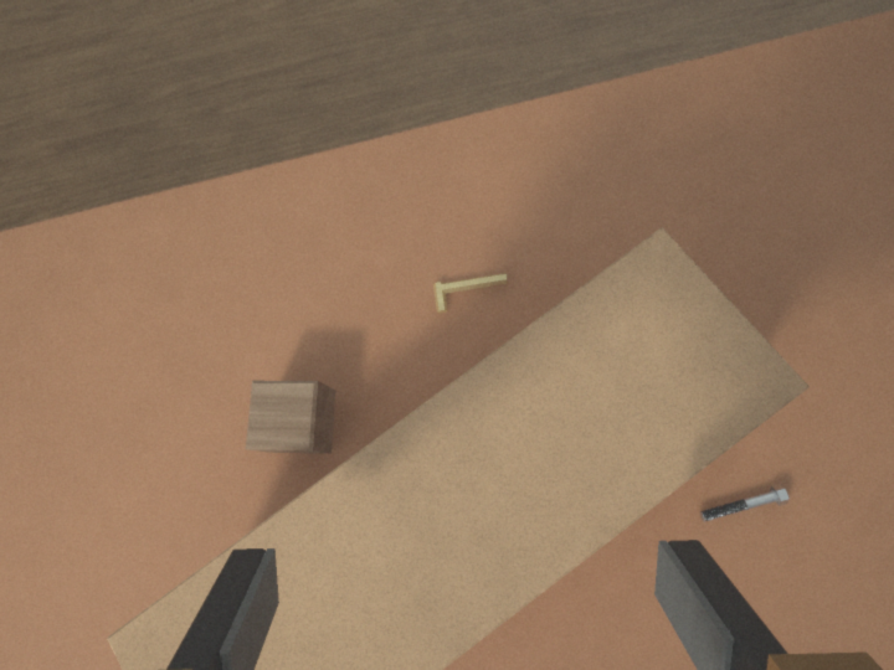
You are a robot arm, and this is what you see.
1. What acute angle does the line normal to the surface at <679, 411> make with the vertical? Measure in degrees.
0°
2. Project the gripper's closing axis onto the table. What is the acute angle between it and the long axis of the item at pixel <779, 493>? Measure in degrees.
15°
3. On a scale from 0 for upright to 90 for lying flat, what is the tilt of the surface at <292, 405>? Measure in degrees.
90°
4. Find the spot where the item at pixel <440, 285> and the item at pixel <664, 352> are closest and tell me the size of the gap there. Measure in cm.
3.9 centimeters
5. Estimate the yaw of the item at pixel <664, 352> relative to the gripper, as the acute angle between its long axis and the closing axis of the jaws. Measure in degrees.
35°
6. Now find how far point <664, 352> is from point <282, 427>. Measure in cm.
16.5 centimeters
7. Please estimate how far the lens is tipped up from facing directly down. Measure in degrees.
15°
